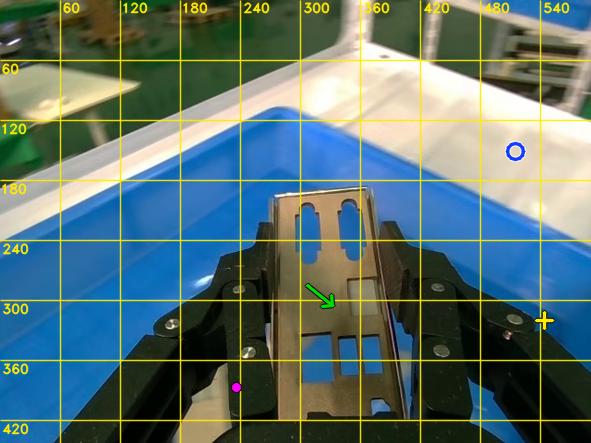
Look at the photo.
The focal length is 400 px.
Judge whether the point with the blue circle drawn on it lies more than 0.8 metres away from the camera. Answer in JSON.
{"estimate": false}

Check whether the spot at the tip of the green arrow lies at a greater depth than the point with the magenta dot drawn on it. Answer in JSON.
{"estimate": true}

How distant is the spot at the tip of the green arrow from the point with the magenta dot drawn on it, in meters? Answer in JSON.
{"estimate_m": 0.071}

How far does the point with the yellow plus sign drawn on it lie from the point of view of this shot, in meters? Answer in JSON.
{"estimate_m": 0.320}

